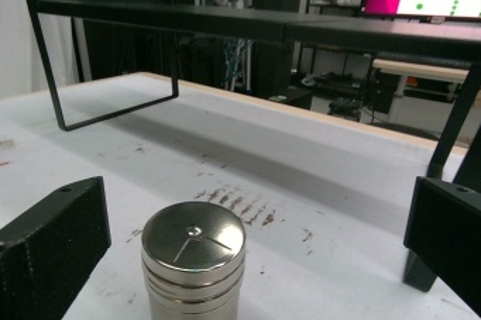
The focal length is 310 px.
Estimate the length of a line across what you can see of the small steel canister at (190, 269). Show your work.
Actual span ≈ 3.7 cm
Endpoints: (143, 269), (243, 269)
Span in pixels = 243 - 143 = 100 px
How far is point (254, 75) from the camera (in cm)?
250.4
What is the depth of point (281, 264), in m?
0.212
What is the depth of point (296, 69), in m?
3.171
